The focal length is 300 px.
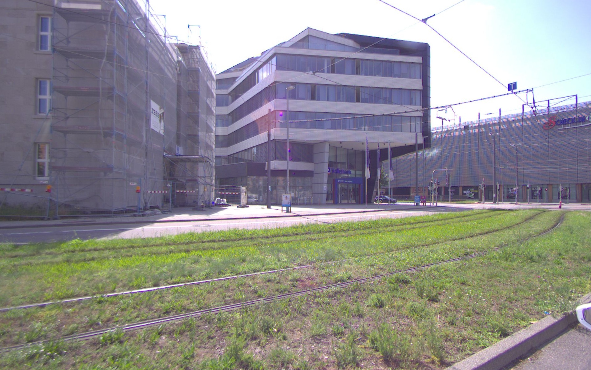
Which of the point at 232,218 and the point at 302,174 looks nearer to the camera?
the point at 232,218

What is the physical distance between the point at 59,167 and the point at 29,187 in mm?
2154

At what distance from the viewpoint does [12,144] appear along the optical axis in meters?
16.8

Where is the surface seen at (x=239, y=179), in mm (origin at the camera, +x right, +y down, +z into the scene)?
(-8143, -1007, 42378)

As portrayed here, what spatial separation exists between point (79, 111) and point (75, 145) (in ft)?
6.20

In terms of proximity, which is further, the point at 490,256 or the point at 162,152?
the point at 162,152

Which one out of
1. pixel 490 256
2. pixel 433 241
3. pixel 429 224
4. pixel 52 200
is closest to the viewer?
pixel 490 256

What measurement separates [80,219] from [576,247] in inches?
712

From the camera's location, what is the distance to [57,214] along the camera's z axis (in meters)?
14.5

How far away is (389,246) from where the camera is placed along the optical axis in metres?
8.11

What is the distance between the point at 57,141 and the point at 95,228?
7.66 metres

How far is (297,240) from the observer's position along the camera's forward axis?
8550 millimetres

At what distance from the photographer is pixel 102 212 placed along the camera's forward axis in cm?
1604

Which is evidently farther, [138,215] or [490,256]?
[138,215]

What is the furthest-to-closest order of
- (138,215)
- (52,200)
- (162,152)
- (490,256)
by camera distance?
(162,152), (52,200), (138,215), (490,256)

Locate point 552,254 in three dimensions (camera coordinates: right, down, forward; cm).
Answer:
(593, 150, 705)

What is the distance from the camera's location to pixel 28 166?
1691 cm

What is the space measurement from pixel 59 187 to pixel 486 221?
22396 mm

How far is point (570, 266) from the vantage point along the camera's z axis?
5.77 metres

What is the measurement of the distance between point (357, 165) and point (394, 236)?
138 feet

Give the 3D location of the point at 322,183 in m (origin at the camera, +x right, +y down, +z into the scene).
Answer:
(3.43, -0.44, 41.57)

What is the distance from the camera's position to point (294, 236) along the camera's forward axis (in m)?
9.49

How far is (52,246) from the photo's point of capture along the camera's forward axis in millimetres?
7500
